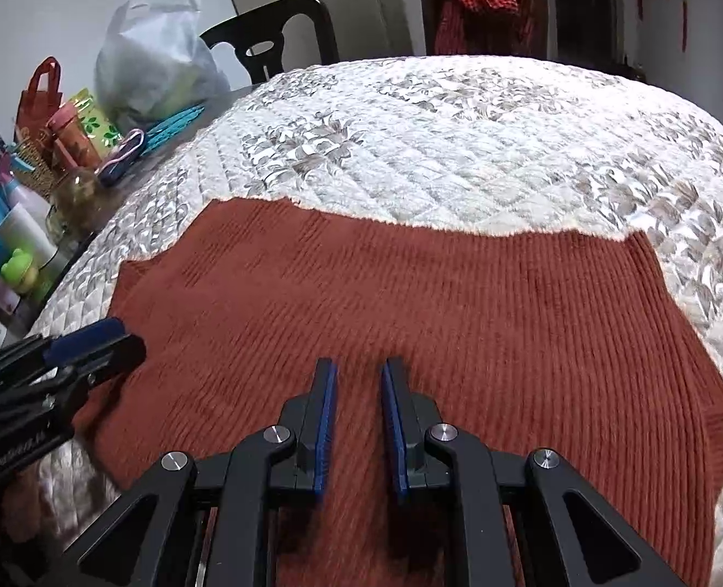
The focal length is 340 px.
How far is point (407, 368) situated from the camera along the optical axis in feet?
0.42

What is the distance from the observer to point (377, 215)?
0.22m

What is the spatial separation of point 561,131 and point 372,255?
0.754ft

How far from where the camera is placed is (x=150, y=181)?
379mm

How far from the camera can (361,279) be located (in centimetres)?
16.7

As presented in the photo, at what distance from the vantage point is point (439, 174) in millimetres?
232

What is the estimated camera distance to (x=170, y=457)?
6.4 cm

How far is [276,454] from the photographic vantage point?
0.07 metres

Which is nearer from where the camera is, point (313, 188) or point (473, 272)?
point (473, 272)

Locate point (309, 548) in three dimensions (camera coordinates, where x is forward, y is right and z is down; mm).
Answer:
(89, -17, 88)

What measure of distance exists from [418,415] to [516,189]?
0.596 feet

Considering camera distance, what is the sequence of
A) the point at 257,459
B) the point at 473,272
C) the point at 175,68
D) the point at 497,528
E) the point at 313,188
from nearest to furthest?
the point at 497,528
the point at 257,459
the point at 473,272
the point at 313,188
the point at 175,68

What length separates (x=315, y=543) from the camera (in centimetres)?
9.0

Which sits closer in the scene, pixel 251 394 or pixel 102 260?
pixel 251 394

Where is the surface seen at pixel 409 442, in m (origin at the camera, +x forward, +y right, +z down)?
(0.077, 0.012, 0.037)

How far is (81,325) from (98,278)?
5.8 cm

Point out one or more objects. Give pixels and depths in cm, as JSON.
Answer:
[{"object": "plastic bag", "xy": [151, 66], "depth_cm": 53.1}]

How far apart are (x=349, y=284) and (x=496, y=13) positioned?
0.93 meters
